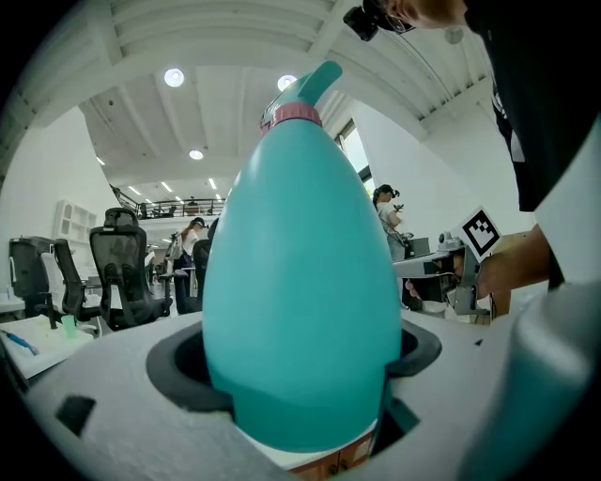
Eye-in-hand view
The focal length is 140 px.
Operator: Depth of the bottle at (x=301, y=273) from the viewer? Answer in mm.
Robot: About 58 millimetres.
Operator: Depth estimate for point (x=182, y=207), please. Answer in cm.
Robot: About 465.2 centimetres.
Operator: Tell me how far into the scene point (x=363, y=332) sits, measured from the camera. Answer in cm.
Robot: About 5.3 centimetres.
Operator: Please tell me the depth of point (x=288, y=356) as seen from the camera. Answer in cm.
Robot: About 4.8 centimetres.
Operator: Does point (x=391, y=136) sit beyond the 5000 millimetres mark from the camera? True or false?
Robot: False.
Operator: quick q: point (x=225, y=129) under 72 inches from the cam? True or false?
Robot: False.
